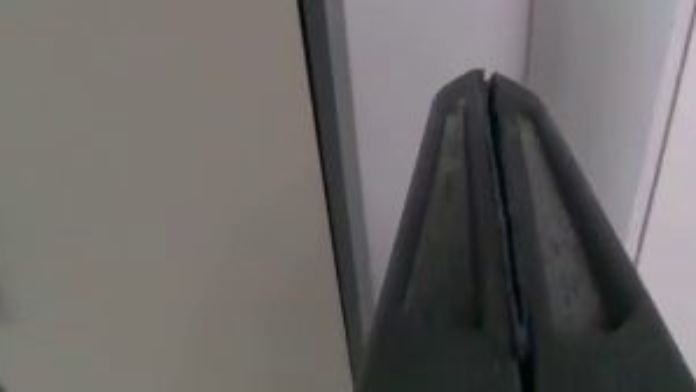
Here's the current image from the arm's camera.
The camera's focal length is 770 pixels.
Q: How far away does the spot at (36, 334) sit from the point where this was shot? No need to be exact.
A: 466 mm.
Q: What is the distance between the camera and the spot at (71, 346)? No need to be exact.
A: 474 mm.
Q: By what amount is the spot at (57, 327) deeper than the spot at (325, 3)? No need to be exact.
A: 137 mm.
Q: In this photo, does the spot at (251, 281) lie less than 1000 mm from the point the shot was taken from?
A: Yes.
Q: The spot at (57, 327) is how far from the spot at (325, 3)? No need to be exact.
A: 260 mm.
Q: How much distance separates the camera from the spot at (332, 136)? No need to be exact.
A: 371 mm.
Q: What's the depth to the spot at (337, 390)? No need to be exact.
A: 523 mm.
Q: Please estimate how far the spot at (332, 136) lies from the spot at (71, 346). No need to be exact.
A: 219 mm.
